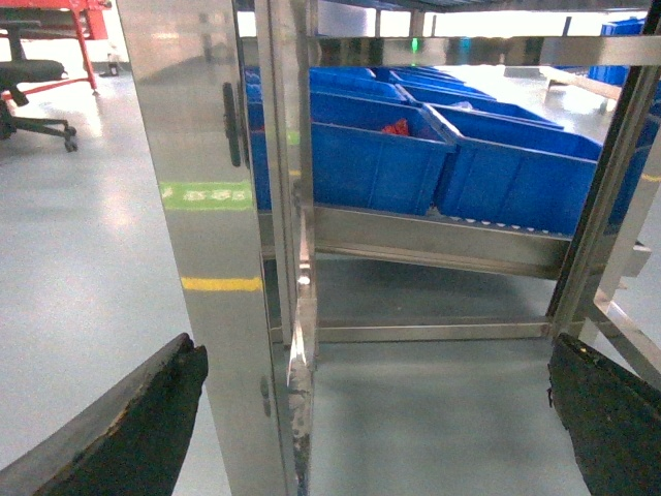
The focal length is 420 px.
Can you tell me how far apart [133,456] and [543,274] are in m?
0.996

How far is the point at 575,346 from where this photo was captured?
9.2cm

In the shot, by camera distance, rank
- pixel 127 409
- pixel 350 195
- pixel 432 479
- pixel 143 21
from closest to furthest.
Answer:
pixel 127 409 < pixel 143 21 < pixel 432 479 < pixel 350 195

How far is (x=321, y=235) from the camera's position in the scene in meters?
0.864

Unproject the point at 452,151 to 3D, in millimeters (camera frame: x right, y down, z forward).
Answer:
(225, -208, 812)

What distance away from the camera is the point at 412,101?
1186mm

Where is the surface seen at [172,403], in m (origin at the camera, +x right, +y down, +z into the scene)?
(-0.034, 0.030, 0.085)

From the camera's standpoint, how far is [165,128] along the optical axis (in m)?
0.145

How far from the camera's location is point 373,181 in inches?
33.33

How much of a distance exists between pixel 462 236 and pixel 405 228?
4.85 inches

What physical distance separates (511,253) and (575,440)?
0.870 meters

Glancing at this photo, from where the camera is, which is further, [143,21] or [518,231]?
[518,231]

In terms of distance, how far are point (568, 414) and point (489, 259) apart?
857 mm

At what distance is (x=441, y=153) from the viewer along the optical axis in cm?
81.4

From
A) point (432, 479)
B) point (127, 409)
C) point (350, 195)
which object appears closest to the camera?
point (127, 409)

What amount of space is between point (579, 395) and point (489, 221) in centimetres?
87.8

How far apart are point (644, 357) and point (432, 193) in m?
0.469

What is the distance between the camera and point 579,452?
9.1 cm

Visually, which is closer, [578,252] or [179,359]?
[179,359]

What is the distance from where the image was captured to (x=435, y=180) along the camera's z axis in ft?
2.782

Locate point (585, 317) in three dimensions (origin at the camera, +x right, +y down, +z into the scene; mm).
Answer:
(497, 122, 829)

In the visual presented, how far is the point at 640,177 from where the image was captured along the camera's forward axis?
2.212 feet

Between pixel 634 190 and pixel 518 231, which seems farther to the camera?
pixel 518 231
